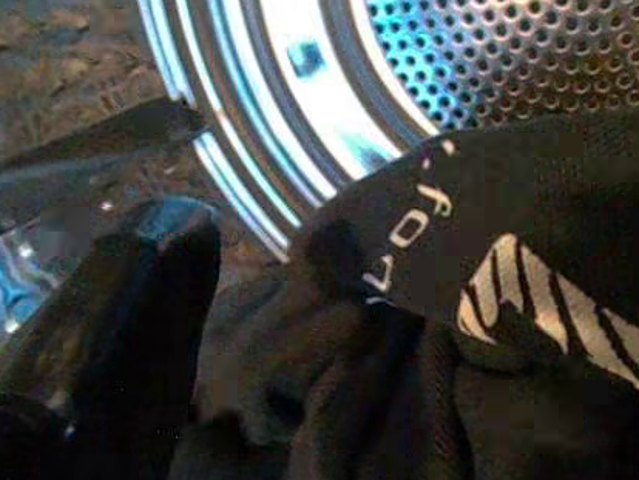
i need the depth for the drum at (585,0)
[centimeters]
Looking through the camera, the drum at (585,0) is about 39.0 cm away.
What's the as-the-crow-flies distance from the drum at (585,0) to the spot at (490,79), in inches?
Measured in 3D, the distance from the drum at (585,0) to the spot at (490,79) is 3.1 in.
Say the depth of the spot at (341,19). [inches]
Seen from the camera, the spot at (341,19) lies at a depth of 18.1 in.
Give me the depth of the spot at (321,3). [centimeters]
The spot at (321,3) sits 45.7 cm from the camera.
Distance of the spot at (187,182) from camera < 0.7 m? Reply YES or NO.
YES.
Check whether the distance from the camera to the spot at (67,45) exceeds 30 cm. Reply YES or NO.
YES.
